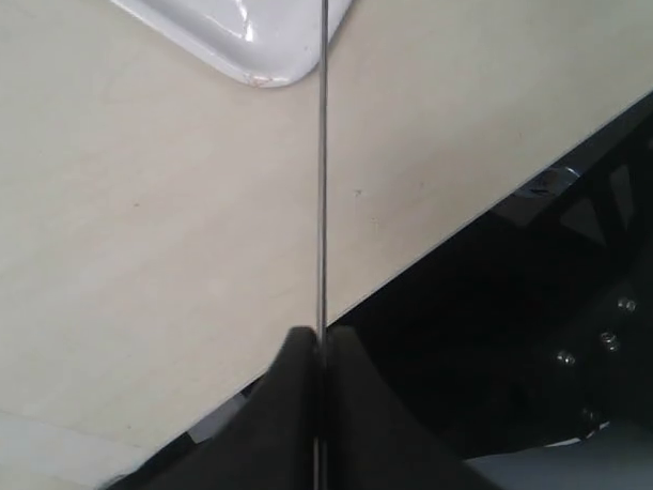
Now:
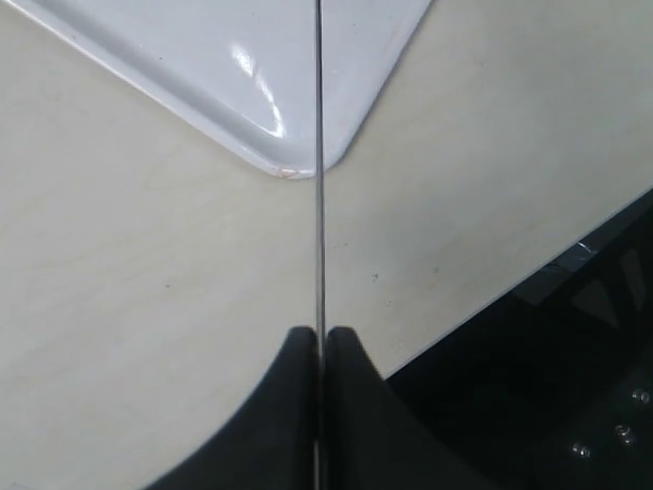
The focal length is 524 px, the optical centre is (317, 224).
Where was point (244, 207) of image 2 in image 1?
[214, 119]
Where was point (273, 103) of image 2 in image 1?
[240, 3]
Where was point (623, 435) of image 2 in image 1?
[608, 342]
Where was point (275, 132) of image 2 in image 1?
[243, 35]
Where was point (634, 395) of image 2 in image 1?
[620, 304]
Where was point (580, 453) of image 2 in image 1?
[565, 360]
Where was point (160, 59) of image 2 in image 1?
out of view
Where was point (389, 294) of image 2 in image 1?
[373, 210]
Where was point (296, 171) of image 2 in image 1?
[269, 79]
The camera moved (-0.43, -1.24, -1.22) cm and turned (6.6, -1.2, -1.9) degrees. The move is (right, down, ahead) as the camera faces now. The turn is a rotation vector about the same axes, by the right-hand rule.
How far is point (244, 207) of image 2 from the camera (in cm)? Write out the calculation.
In image 1: (214, 119)
Lens distortion: small
Without the rotation = (214, 119) rotated by (-6.6, 1.2, 1.9) degrees = (229, 178)
Disparity in y = 178 − 207 = -29 px
Pixels from centre = 178 − 224 = -46 px
Depth = (focal length × move down − pixels from centre × move ahead) / disparity = (524 × (-1.24) − (-46) × (-1.22)) / (-29) = (-649.76 − 56.12) / (-29) = -705.88 / (-29) = 24.3 cm
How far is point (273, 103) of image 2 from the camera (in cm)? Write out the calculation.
In image 1: (240, 3)
Lens distortion: small
Without the rotation = (240, 3) rotated by (-6.6, 1.2, 1.9) degrees = (260, 69)
Disparity in y = 69 − 103 = -34 px
Pixels from centre = 69 − 224 = -155 px
Depth = (focal length × move down − pixels from centre × move ahead) / disparity = (524 × (-1.24) − (-155) × (-1.22)) / (-34) = (-649.76 − 189.1) / (-34) = -838.86 / (-34) = 24.7 cm
